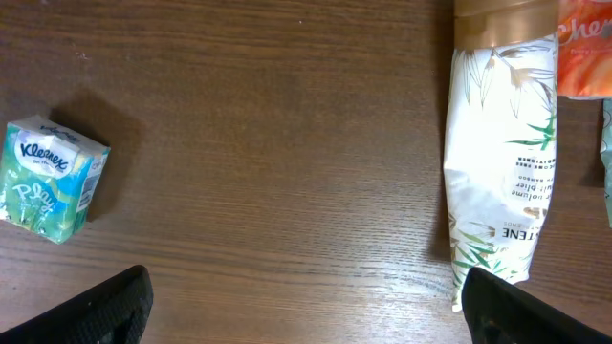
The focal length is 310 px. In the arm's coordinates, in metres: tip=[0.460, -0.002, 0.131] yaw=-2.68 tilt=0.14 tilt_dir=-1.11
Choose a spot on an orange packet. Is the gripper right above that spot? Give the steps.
Orange packet: at (585, 20)
Going straight down, the gripper lands at: (304, 164)
Gap right in the picture: about 0.169 m
Gap up in the picture: about 0.096 m
Picture right, in the arm's axes = (cos(yaw), sin(yaw)) = (cos(-2.68), sin(-2.68)) = (-0.895, -0.445)
Picture up, in the arm's axes = (-sin(yaw), cos(yaw)) = (0.445, -0.895)
Move = gap right * picture right + gap up * picture up = 0.169 * (-0.895, -0.445) + 0.096 * (0.445, -0.895) = (-0.109, -0.161) m
Target = tip + move = (0.460, -0.002) + (-0.109, -0.161) = (0.351, -0.163) m
Length of the move = sqrt((-0.109)^2 + (-0.161)^2) = 0.194 m
Lined up (within 0.02 m)? 0.194 >= 0.02, so no
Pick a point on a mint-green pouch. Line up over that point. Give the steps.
Mint-green pouch: at (54, 161)
Going straight down, the gripper lands at: (304, 164)
Gap right in the picture: about -0.161 m
Gap up in the picture: about 0.010 m
Picture right, in the arm's axes = (cos(yaw), sin(yaw)) = (cos(-2.68), sin(-2.68)) = (-0.895, -0.445)
Picture up, in the arm's axes = (-sin(yaw), cos(yaw)) = (0.445, -0.895)
Move = gap right * picture right + gap up * picture up = -0.161 * (-0.895, -0.445) + 0.010 * (0.445, -0.895) = (0.149, 0.063) m
Target = tip + move = (0.460, -0.002) + (0.149, 0.063) = (0.609, 0.061) m
Length of the move = sqrt(0.149^2 + 0.063^2) = 0.162 m
Lined up already (within 0.02 m)? 0.162 >= 0.02, so no
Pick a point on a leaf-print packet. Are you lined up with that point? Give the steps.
Leaf-print packet: at (500, 149)
Going straight down, the gripper lands at: (304, 164)
Gap right in the picture: about 0.117 m
Gap up in the picture: about 0.021 m
Picture right, in the arm's axes = (cos(yaw), sin(yaw)) = (cos(-2.68), sin(-2.68)) = (-0.895, -0.445)
Picture up, in the arm's axes = (-sin(yaw), cos(yaw)) = (0.445, -0.895)
Move = gap right * picture right + gap up * picture up = 0.117 * (-0.895, -0.445) + 0.021 * (0.445, -0.895) = (-0.095, -0.071) m
Target = tip + move = (0.460, -0.002) + (-0.095, -0.071) = (0.365, -0.073) m
Length of the move = sqrt((-0.095)^2 + (-0.071)^2) = 0.119 m
Lined up (within 0.02 m)? 0.119 >= 0.02, so no
